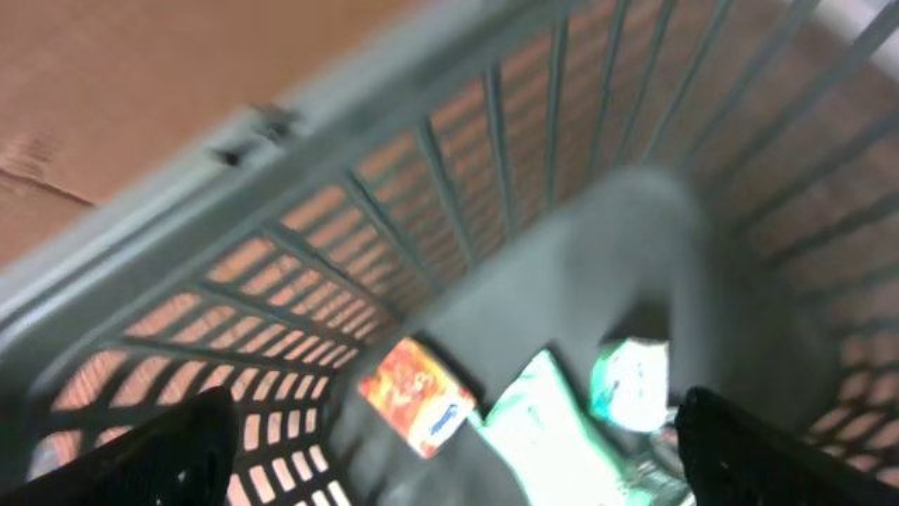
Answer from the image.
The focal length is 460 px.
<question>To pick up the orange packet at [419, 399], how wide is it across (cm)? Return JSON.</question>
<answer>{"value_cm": 7.1}</answer>
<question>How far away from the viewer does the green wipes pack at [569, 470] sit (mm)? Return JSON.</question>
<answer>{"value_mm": 301}</answer>
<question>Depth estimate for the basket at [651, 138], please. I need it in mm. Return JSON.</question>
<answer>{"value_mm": 343}</answer>
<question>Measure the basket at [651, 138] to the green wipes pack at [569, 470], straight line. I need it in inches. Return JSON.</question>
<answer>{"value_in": 9.7}</answer>
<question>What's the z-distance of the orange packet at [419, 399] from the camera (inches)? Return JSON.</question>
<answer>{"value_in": 12.9}</answer>
